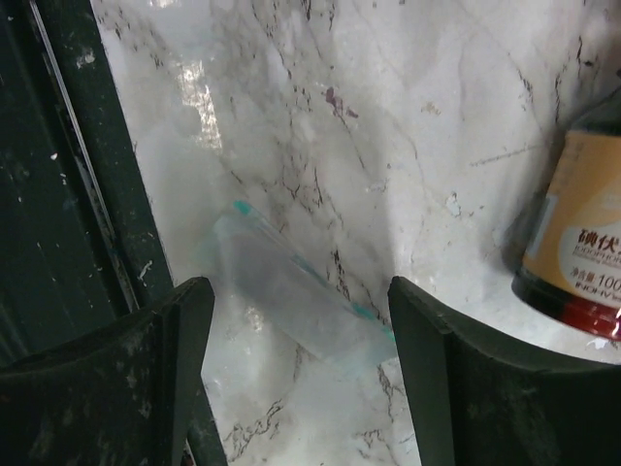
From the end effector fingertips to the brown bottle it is 9.2 cm.
